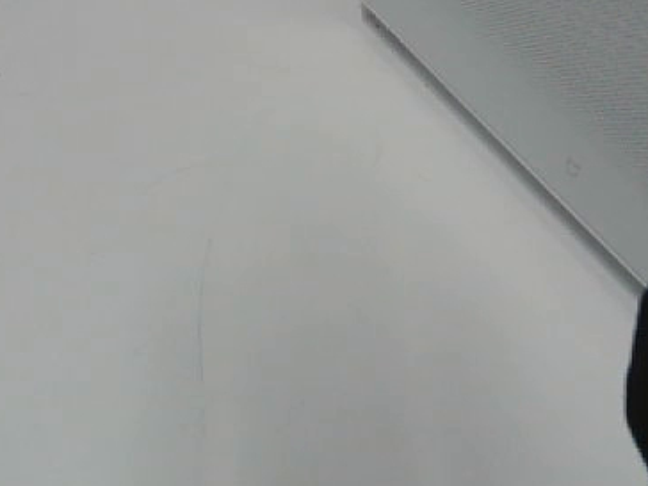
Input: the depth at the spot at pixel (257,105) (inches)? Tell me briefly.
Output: It's about 19.4 inches away.
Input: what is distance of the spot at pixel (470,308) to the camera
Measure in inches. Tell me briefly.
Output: Roughly 16.7 inches.
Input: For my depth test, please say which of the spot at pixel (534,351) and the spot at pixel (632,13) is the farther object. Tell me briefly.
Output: It's the spot at pixel (534,351).
